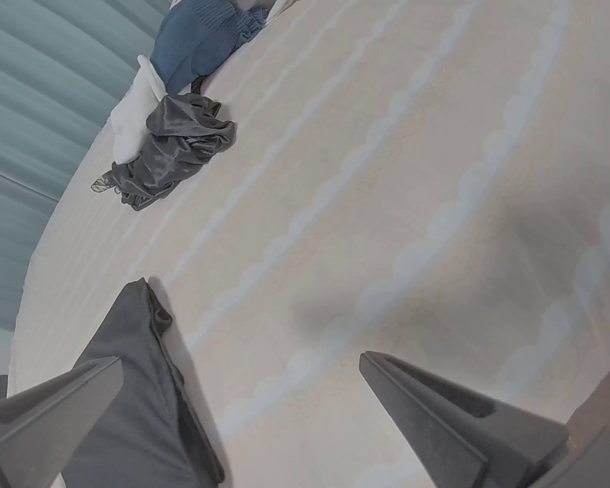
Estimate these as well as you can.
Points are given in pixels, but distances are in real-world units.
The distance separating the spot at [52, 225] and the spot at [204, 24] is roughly 118.6 centimetres.
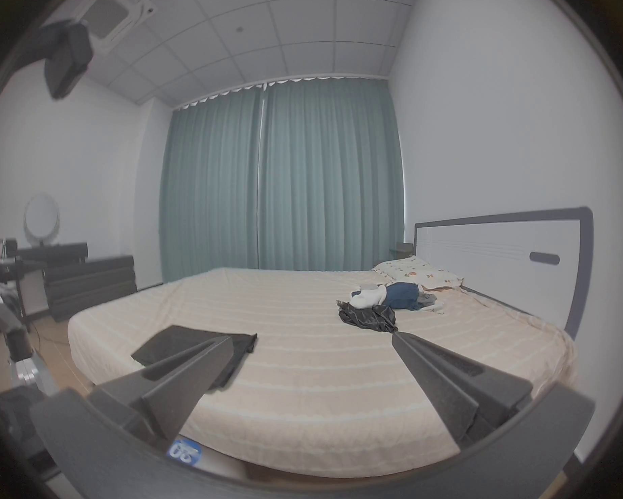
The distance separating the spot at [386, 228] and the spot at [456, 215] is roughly 94.1 centimetres.
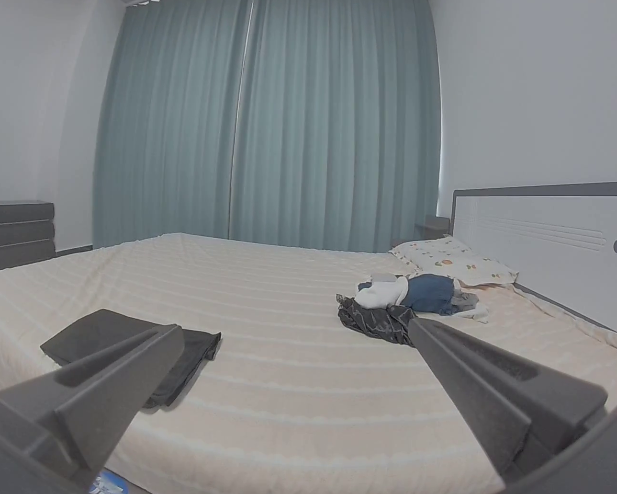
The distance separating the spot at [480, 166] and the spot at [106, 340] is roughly 178.2 centimetres.
